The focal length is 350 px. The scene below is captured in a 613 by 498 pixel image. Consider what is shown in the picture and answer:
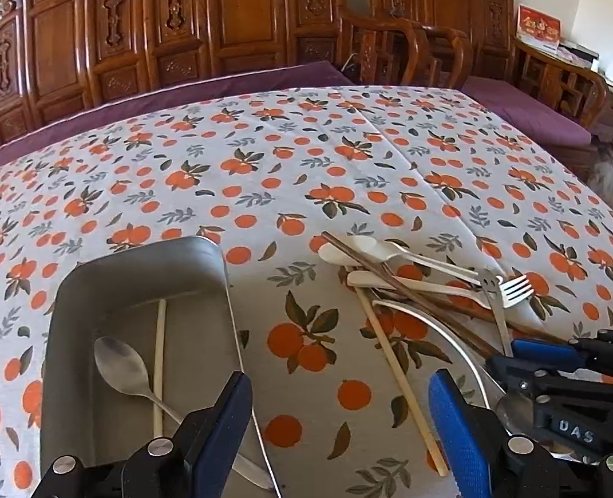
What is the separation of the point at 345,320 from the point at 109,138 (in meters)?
0.500

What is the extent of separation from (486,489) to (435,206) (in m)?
0.323

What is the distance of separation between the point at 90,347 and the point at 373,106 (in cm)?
53.0

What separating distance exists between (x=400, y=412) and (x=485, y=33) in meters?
1.608

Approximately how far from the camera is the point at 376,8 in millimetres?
1096

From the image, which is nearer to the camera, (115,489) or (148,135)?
(115,489)

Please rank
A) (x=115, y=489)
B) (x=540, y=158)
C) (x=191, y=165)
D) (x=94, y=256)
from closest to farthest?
(x=115, y=489) < (x=94, y=256) < (x=191, y=165) < (x=540, y=158)

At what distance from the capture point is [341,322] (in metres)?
0.244

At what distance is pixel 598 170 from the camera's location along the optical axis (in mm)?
1231

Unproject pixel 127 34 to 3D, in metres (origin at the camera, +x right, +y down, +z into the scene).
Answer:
(-0.633, -0.757, 0.943)

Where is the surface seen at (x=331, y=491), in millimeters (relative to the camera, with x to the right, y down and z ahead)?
(11, 131, 159)

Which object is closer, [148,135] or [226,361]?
[226,361]

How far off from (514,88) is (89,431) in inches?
63.19

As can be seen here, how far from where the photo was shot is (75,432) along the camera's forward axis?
0.158m

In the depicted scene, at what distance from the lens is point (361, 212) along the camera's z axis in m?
0.336

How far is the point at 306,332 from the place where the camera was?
238 mm

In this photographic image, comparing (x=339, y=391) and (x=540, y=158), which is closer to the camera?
(x=339, y=391)

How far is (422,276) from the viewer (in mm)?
275

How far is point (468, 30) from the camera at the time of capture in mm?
1172

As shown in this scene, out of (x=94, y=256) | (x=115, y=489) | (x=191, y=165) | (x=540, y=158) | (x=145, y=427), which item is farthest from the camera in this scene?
(x=540, y=158)

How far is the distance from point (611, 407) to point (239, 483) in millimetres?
197

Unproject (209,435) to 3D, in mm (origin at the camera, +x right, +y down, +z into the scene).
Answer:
(-26, 47, 79)

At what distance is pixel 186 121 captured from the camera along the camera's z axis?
516mm
